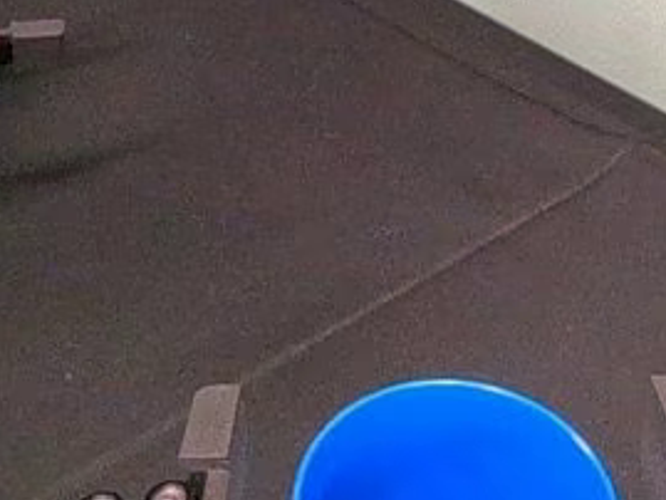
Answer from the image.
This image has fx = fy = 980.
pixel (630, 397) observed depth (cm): 33.5
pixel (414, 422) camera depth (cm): 22.4
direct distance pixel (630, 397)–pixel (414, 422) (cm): 13.9
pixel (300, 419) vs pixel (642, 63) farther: pixel (642, 63)
